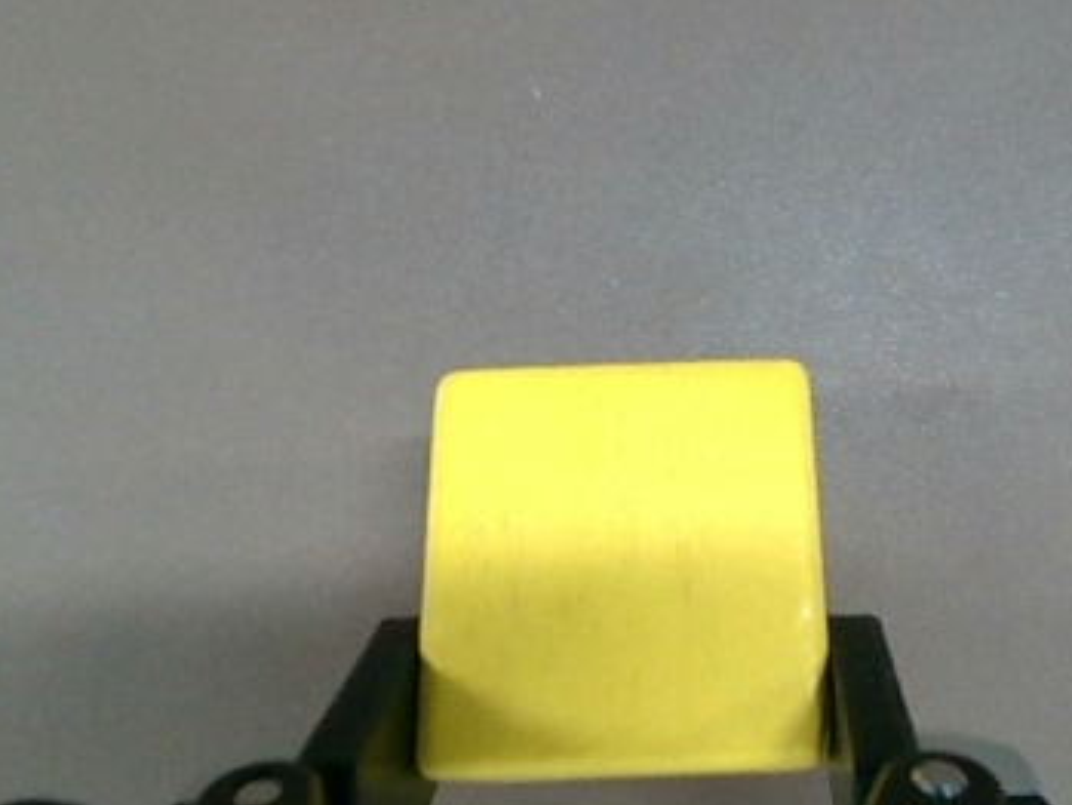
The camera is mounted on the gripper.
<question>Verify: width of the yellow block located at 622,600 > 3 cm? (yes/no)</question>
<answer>Yes</answer>
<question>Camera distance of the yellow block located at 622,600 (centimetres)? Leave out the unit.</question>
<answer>14.1</answer>
